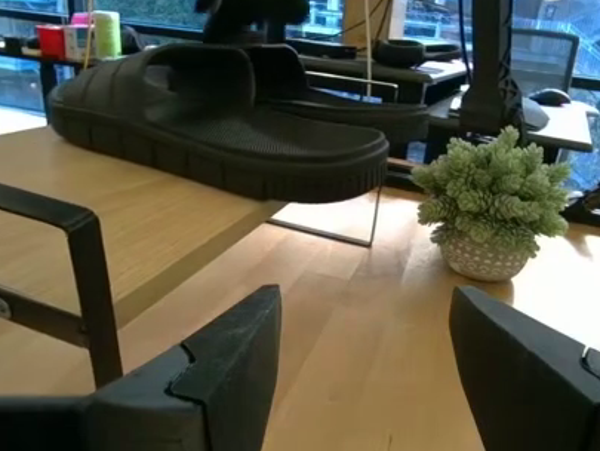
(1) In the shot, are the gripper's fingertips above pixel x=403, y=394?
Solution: Yes
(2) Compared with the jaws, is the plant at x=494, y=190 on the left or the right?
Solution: Right
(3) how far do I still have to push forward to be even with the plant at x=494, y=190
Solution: 0.334 m
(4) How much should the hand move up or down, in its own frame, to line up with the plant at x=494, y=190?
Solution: Down by 0.067 m
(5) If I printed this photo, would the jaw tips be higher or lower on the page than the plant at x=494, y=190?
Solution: Lower
